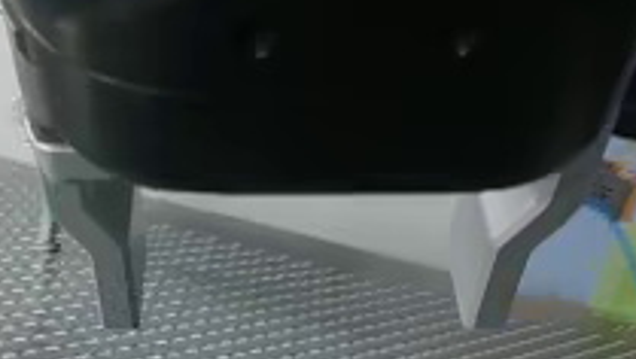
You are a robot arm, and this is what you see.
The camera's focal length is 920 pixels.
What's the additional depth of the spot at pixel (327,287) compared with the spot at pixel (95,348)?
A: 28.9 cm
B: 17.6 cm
B
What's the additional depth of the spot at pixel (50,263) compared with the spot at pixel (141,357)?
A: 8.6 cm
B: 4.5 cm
A
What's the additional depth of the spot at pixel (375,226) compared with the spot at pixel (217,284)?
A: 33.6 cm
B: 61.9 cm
B
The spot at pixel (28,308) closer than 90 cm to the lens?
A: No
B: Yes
B
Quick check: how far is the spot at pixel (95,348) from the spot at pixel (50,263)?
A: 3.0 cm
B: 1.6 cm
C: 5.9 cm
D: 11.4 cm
D
